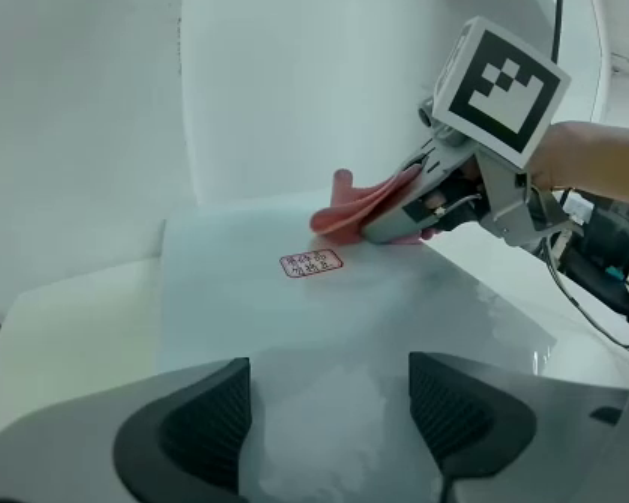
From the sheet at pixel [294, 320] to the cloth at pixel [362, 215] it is 11.3 cm.
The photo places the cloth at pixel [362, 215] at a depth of 18.9 cm.
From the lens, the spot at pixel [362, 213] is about 18.6 cm away.
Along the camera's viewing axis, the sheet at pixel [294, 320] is 11.3 cm out.
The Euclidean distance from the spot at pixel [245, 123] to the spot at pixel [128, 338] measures 39.9 cm.
